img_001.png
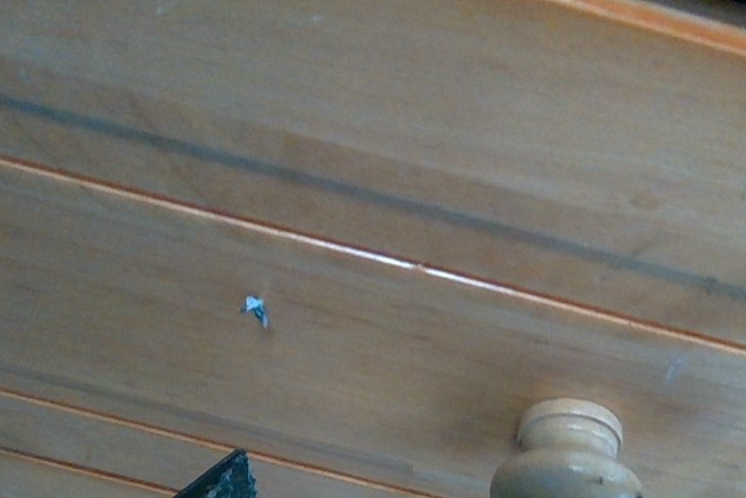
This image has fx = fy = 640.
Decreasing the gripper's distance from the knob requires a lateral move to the right.
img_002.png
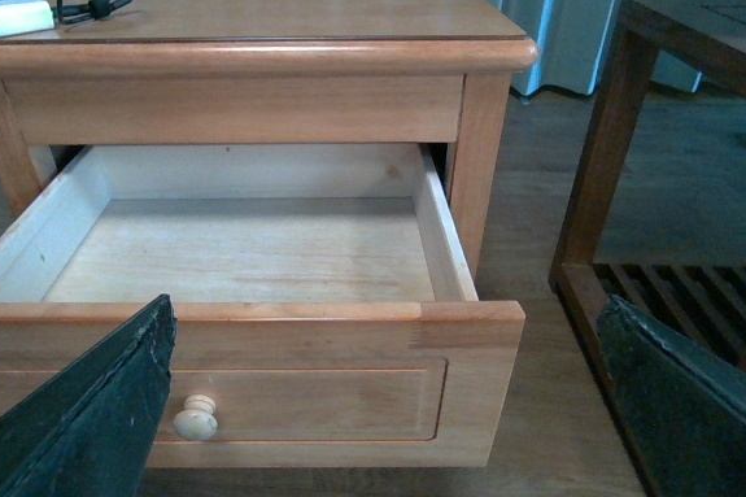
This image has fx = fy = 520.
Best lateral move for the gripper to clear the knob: right.
